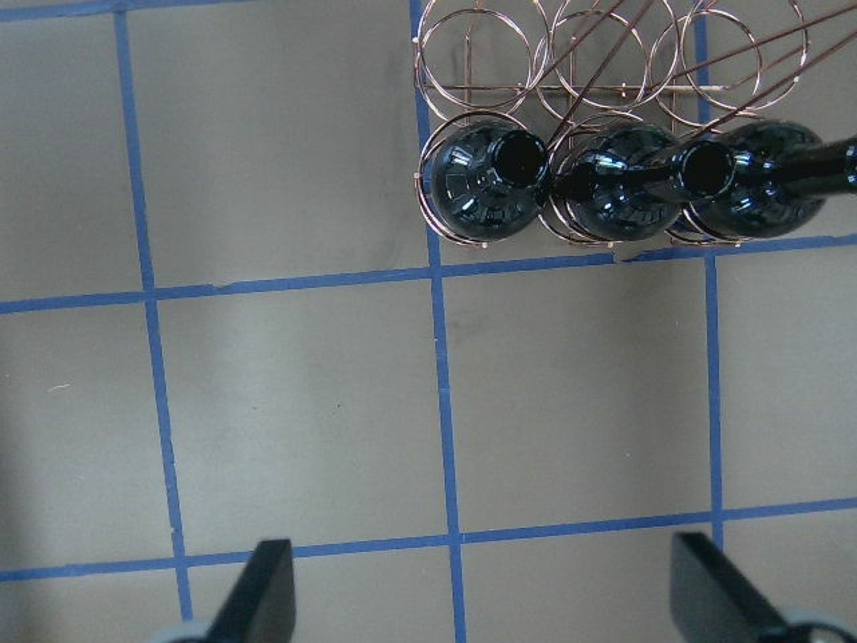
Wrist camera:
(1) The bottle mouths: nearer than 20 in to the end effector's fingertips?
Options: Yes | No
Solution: Yes
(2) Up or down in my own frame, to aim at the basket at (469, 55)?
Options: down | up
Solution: up
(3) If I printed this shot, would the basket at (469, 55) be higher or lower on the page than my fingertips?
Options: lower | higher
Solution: higher
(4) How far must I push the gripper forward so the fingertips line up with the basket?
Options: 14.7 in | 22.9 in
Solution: 14.7 in
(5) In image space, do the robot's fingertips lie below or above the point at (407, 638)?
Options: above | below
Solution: above
